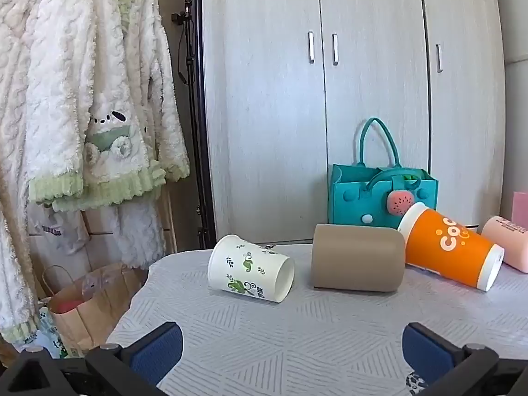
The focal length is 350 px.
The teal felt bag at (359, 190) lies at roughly 33.4 in from the camera.
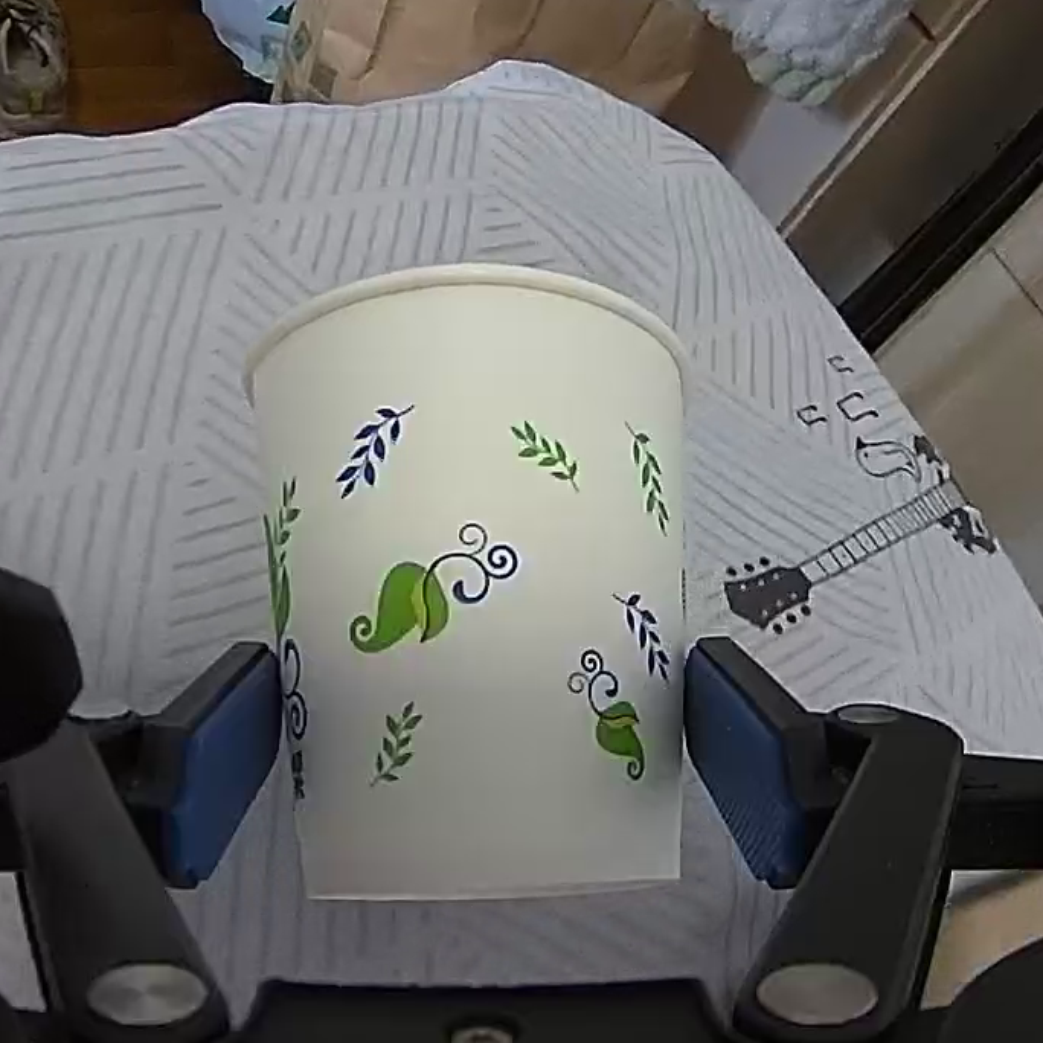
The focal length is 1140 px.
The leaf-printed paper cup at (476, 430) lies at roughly 5.3 in from the camera.
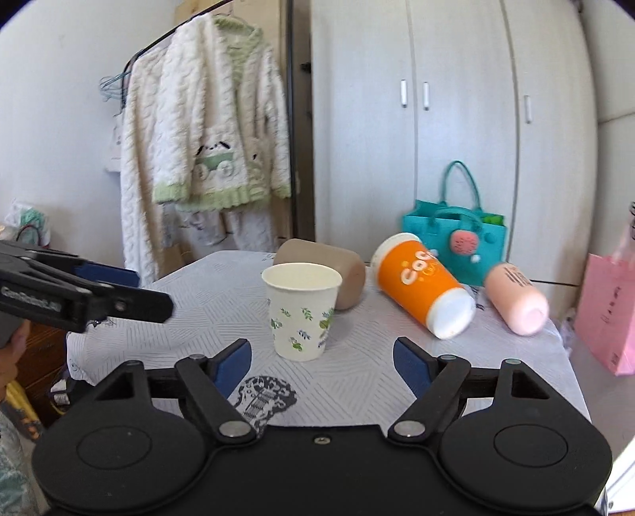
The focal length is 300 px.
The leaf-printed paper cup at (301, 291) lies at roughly 9.5 in from the camera.
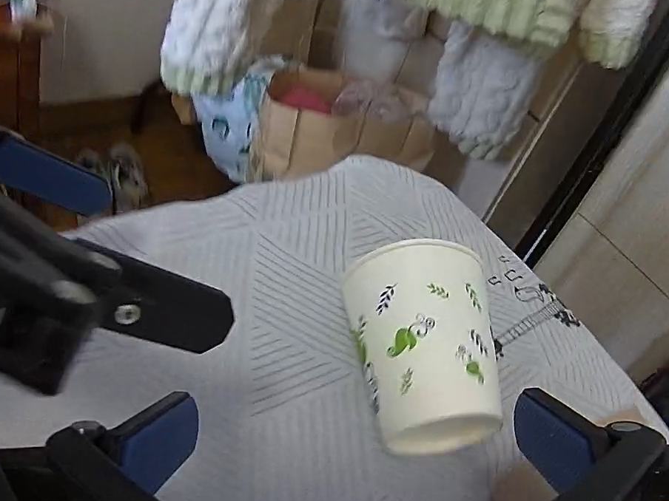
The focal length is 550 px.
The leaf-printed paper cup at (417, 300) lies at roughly 9.1 in from the camera.
